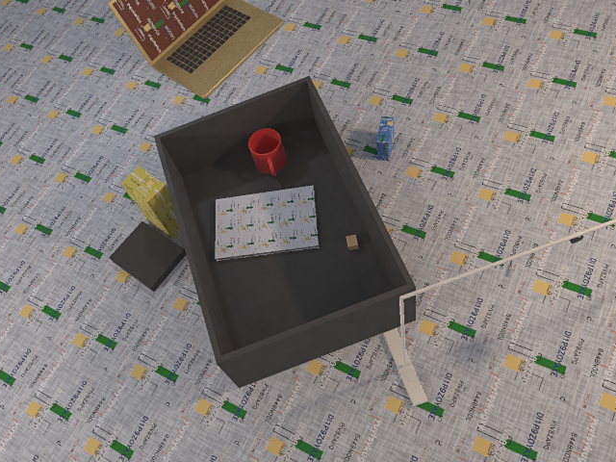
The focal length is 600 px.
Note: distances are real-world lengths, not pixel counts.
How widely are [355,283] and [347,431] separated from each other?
318 mm

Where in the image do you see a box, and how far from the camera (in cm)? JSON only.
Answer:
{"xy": [152, 200], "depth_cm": 134.9}

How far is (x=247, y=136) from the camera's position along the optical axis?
1527mm

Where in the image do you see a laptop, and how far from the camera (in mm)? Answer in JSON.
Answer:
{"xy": [195, 37], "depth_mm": 1812}

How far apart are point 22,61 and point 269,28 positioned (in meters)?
0.821

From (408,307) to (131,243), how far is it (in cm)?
69.4

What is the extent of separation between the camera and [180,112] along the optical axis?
1687mm

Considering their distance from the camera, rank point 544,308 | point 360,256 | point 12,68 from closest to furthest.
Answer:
point 544,308
point 360,256
point 12,68

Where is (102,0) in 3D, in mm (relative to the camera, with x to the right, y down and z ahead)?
(-689, -773, 1994)

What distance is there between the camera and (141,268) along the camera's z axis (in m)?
1.427

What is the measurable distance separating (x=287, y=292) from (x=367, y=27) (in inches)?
32.99

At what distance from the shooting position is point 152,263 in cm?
142.9

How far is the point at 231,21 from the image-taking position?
1.820 meters

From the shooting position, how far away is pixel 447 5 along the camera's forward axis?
5.668 ft

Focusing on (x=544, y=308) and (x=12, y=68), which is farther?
(x=12, y=68)

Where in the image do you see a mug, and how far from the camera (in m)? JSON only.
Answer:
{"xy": [264, 145], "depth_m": 1.553}

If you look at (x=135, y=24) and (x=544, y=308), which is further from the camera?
(x=135, y=24)

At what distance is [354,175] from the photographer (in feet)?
4.219

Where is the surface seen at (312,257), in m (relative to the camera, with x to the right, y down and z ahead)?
(0.010, 0.061, 1.394)

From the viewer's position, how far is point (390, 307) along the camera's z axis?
3.876 ft
